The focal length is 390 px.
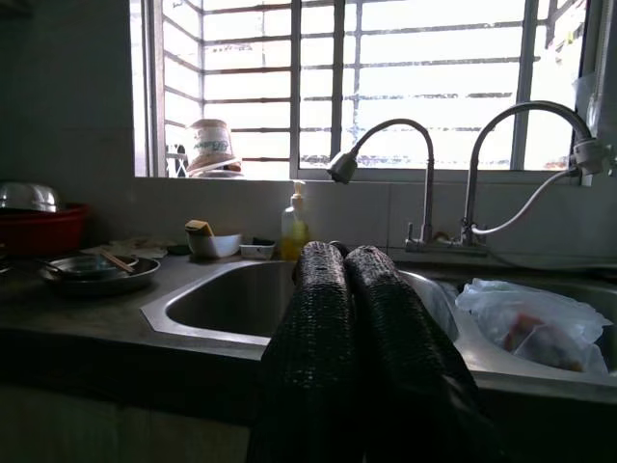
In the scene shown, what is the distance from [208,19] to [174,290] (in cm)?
103.9

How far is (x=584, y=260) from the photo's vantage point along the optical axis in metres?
0.840

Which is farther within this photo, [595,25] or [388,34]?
[388,34]

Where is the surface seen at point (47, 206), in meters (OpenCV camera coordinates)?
(-0.625, -0.049, 0.928)

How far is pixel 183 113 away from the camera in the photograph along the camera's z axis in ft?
4.207

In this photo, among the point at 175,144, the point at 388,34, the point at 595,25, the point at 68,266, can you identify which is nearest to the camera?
the point at 68,266

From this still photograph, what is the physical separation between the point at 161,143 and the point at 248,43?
449mm

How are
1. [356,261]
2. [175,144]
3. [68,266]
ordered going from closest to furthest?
[356,261]
[68,266]
[175,144]

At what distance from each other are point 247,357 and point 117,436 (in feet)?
0.769

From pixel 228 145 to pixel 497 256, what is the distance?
858 mm

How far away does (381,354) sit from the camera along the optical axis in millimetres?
62

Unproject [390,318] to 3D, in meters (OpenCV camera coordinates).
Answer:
(0.014, 0.015, 0.066)

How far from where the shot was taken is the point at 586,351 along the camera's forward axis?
0.508 meters

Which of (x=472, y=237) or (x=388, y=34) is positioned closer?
(x=472, y=237)

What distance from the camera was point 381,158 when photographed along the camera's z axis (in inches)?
39.55

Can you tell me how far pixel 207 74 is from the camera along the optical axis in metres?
1.343

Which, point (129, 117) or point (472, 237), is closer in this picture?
point (472, 237)

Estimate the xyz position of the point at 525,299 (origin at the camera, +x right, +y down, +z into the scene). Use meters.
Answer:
(0.315, 0.105, 0.570)

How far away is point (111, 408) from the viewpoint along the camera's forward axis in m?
0.493

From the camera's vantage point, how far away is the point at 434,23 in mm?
979

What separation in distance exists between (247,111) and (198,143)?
214 millimetres

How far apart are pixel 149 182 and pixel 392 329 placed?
110.4 cm

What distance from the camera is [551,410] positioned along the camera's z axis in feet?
1.207
